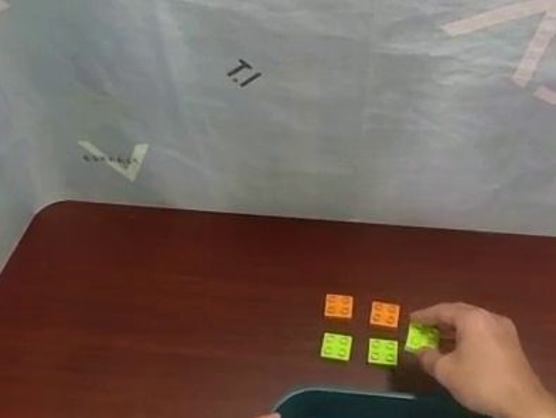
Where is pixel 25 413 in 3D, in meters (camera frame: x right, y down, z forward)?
(-0.269, 0.238, 0.765)

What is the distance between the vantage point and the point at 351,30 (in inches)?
22.99

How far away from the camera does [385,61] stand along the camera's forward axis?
0.616 m

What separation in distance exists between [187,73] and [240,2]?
122 millimetres

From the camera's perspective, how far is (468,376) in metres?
0.584

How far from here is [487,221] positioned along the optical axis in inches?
33.85

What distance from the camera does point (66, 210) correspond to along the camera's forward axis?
3.196 feet

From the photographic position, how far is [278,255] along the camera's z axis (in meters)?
0.914

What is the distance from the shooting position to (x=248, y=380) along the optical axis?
779 mm

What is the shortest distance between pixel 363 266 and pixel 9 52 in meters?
0.522

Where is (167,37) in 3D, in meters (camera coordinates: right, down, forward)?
(-0.106, -0.184, 0.630)

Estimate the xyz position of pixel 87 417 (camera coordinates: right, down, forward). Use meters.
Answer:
(-0.201, 0.241, 0.757)

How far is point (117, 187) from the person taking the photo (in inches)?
36.02

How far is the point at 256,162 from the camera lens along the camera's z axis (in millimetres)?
799

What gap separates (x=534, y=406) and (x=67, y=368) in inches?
20.09
